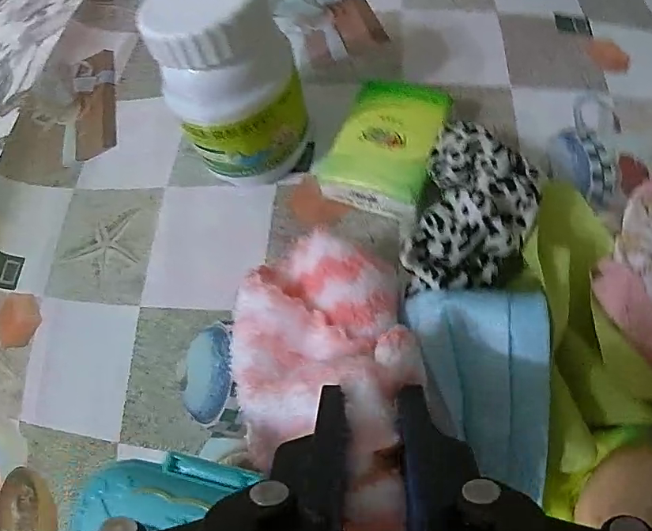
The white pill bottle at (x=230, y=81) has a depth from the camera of 17.4 cm.
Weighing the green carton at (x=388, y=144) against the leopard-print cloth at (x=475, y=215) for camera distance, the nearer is the leopard-print cloth.
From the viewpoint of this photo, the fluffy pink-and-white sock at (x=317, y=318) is 15.7 cm away.
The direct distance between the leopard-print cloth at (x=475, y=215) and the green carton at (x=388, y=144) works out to 6.8 cm.
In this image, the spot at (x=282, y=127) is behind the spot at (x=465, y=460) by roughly 12.2 cm.
